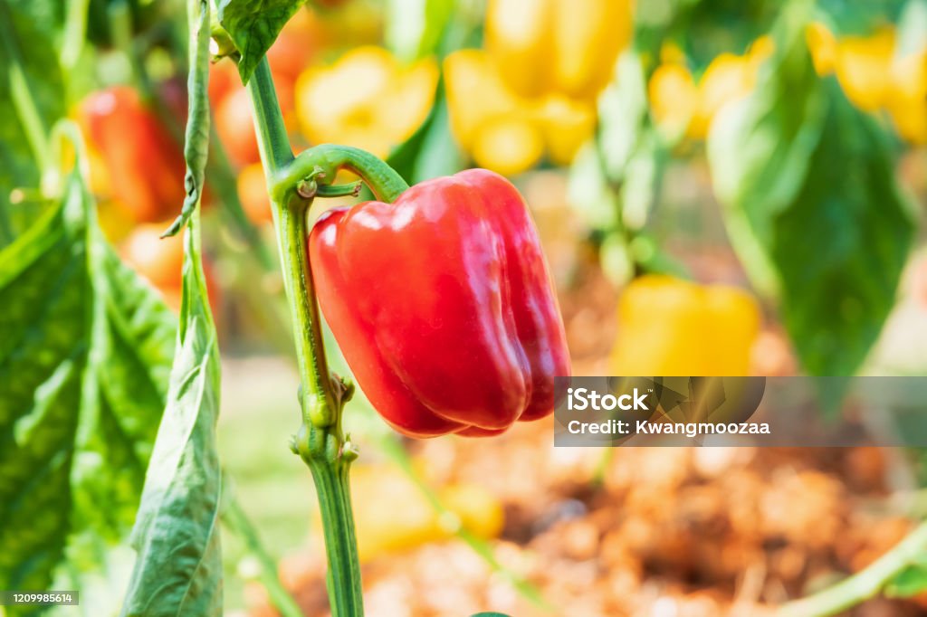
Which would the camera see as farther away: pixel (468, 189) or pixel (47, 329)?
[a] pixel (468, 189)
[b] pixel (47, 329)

b

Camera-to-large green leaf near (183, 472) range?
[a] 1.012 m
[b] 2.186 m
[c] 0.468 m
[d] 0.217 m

c

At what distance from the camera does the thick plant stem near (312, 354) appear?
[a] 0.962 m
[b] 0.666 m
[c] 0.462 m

c

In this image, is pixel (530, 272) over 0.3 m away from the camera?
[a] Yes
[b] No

a

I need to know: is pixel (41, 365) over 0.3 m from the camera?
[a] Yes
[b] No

a

